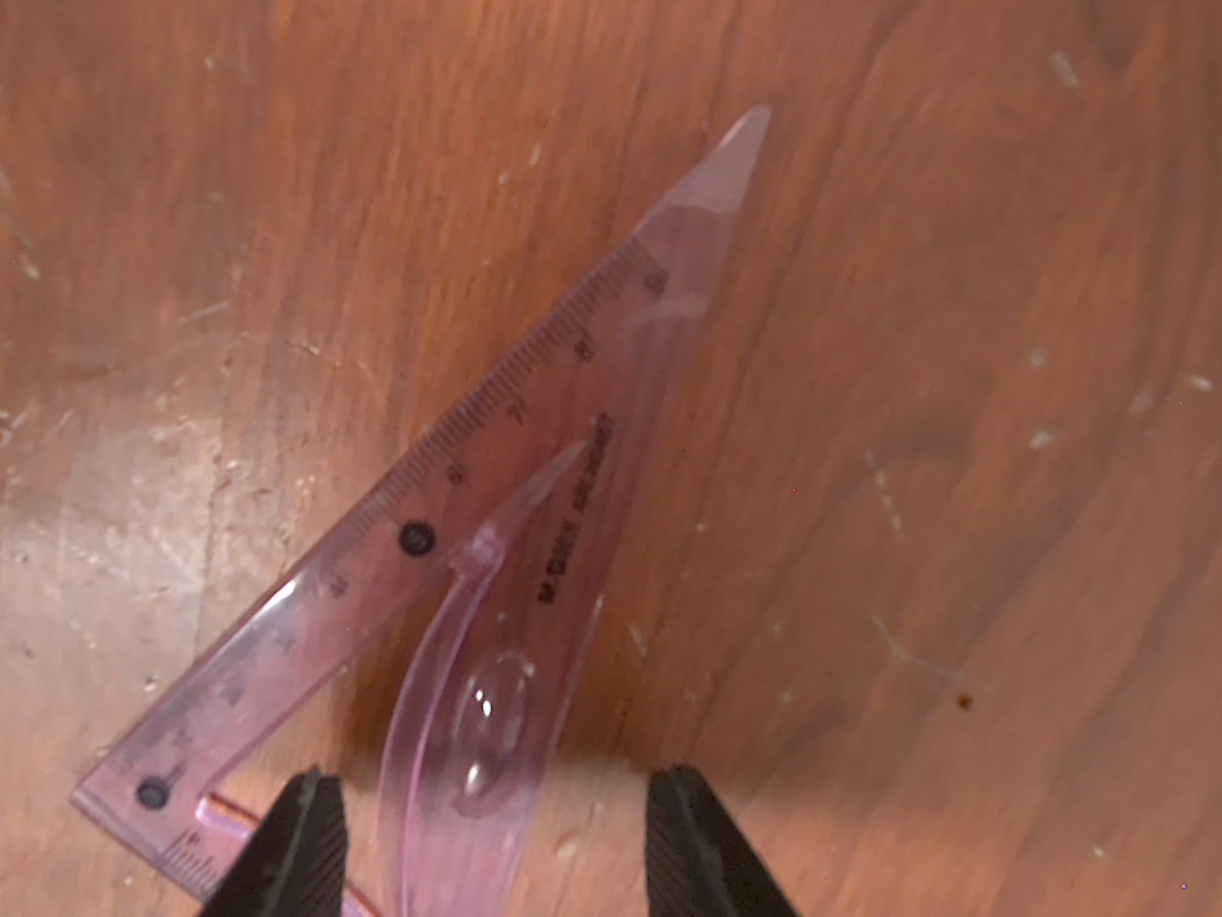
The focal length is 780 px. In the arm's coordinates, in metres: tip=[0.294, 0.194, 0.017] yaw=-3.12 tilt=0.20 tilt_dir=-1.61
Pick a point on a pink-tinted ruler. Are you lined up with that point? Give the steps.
Pink-tinted ruler: at (494, 517)
Spot straight below the gripper: (512, 777)
Gap right in the picture: about -0.003 m
Gap up in the picture: about 0.034 m
Picture right, in the arm's axes = (cos(yaw), sin(yaw)) = (cos(-3.12), sin(-3.12)) = (-1.000, -0.022)
Picture up, in the arm's axes = (-sin(yaw), cos(yaw)) = (0.022, -1.000)
Move = gap right * picture right + gap up * picture up = -0.003 * (-1.000, -0.022) + 0.034 * (0.022, -1.000) = (0.004, -0.034) m
Goal = tip + move = (0.294, 0.194) + (0.004, -0.034) = (0.298, 0.160) m
Distance to move = sqrt(0.004^2 + (-0.034)^2) = 0.034 m
Lined up (within 0.02 m)? 0.034 >= 0.02, so no
